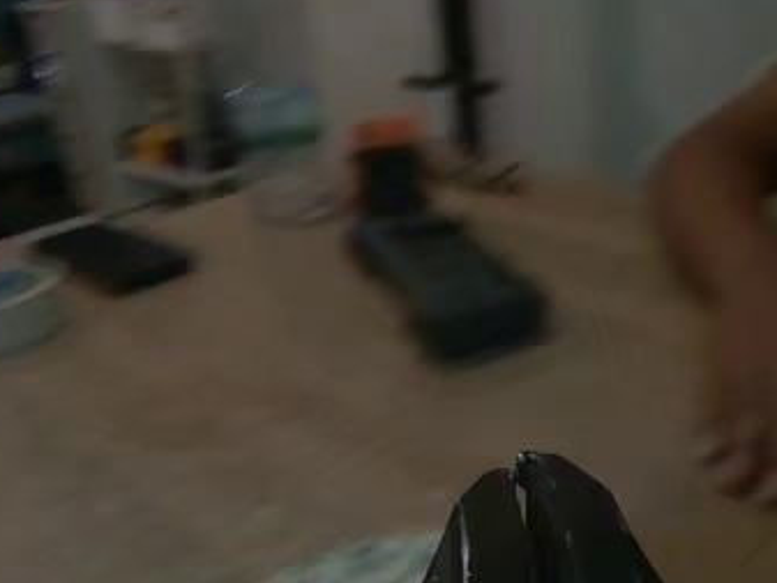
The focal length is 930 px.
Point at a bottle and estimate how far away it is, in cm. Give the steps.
Location: (273, 111)
Opposite edges: (223, 59), (305, 44)
Span in the image = sqrt((305 - 223)^2 + (59 - 44)^2) = 83 px
True span: about 5.7 cm
Distance = focal length * true span / span in the image = 930 * 5.7 / 83 = 63.9 cm
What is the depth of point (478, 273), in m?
0.479
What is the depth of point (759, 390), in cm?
36.4
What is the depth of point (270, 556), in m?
0.325
